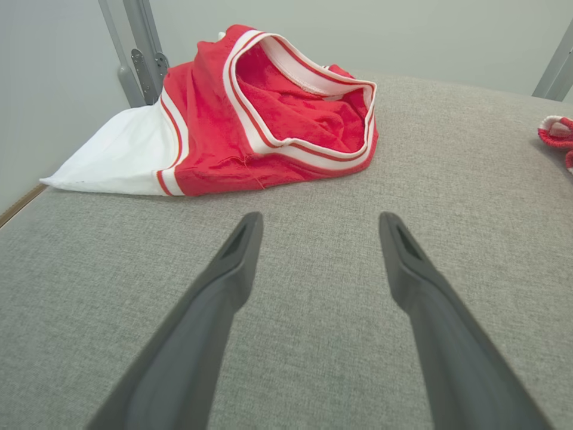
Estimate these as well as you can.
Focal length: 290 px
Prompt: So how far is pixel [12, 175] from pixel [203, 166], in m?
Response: 0.524 metres

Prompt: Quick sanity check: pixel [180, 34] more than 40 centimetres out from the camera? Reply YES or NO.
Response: YES

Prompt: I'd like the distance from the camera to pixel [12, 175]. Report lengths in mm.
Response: 522 millimetres

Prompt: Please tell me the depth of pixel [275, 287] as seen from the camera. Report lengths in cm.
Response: 17.8 centimetres

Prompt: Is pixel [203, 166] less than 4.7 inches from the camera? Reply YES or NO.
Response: NO

